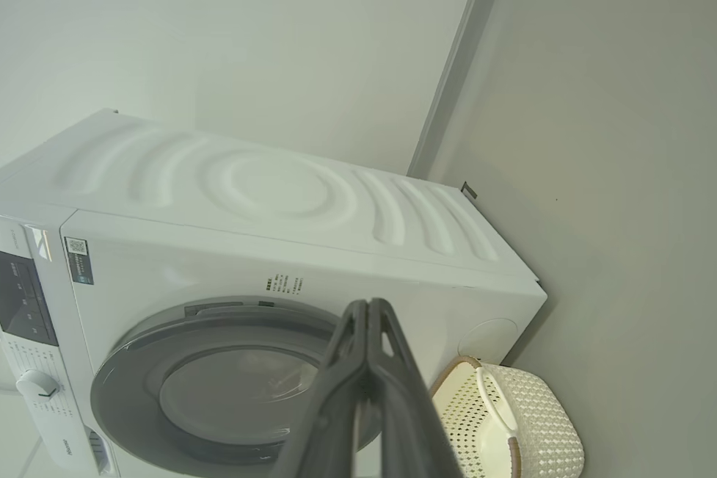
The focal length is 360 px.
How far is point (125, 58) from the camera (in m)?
0.83
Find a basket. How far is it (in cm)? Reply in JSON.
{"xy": [517, 446], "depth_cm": 45.4}
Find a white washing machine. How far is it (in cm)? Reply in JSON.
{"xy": [177, 250], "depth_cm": 41.6}
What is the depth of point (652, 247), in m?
0.46
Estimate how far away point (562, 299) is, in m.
0.58
